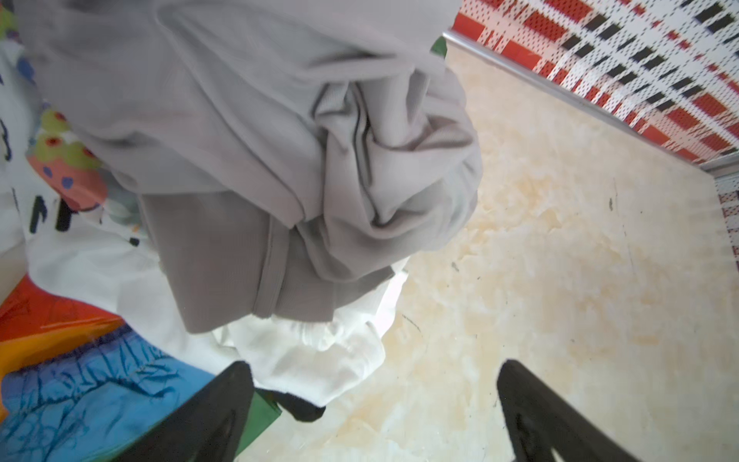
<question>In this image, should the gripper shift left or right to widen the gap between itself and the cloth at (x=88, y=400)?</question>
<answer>right</answer>
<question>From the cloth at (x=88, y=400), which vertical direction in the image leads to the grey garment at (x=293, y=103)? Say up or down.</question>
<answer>up</answer>
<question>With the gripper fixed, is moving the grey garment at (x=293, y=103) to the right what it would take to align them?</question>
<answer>yes</answer>
